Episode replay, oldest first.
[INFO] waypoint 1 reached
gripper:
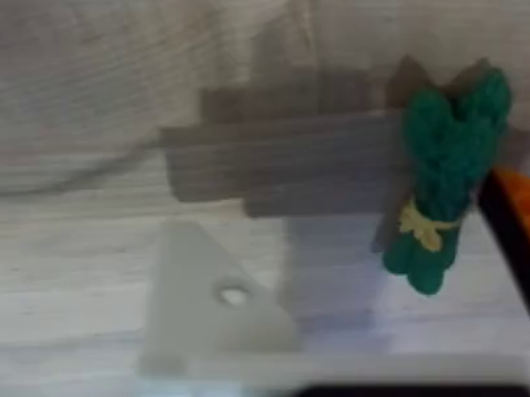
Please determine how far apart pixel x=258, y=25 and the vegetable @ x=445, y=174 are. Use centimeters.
They're about 9cm apart.
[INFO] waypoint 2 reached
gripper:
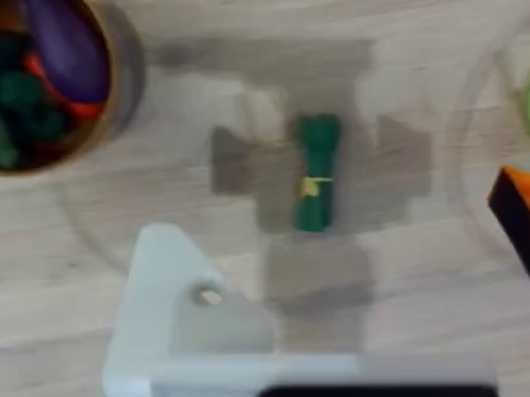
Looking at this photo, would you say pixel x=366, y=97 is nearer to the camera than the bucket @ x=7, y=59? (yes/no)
no
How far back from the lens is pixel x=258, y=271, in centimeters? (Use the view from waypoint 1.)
About 22cm from the camera.
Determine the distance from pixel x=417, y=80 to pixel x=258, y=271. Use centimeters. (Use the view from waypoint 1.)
My estimate is 11cm.
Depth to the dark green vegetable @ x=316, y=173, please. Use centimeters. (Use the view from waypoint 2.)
Looks like 40cm.
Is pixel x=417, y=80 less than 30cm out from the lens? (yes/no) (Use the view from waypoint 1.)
yes
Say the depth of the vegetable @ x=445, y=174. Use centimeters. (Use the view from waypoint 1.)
The depth is 18cm.
